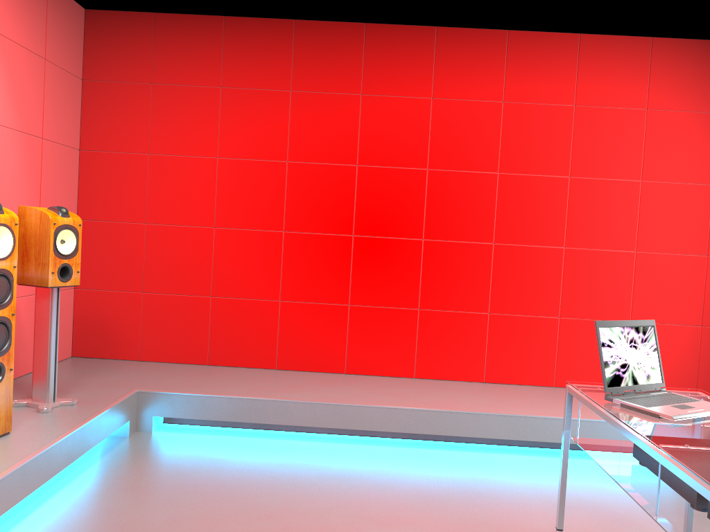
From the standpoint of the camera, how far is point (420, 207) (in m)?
4.37

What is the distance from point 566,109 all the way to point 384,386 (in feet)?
7.57

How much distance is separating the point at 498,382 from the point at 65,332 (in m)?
3.10

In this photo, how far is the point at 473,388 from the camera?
4.22 metres

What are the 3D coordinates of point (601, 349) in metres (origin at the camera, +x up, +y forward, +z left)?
(-0.31, 2.25, -0.90)

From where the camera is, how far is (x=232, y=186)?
4398 mm

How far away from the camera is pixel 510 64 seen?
431 cm

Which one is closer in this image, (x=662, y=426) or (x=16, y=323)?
(x=662, y=426)

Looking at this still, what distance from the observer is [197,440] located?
358 cm

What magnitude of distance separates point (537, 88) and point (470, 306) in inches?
63.2

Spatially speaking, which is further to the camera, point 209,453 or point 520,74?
point 520,74

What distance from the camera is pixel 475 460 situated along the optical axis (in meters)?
3.51

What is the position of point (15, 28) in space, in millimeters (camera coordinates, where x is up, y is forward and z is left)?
(1380, 3563, 1967)

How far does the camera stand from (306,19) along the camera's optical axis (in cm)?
435

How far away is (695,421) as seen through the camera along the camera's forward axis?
2021 mm

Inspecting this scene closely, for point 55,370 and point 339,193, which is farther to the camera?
point 339,193

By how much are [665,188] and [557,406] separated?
1.75m

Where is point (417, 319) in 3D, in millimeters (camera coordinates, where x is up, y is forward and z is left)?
(-385, 4402, -444)

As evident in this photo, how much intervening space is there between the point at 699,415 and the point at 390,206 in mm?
2662

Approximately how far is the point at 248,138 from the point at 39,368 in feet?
6.73

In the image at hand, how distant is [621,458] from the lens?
7.36 ft

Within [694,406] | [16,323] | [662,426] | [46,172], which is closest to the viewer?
[662,426]

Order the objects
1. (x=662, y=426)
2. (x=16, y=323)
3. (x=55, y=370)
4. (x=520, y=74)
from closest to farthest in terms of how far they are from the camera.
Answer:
(x=662, y=426), (x=55, y=370), (x=16, y=323), (x=520, y=74)
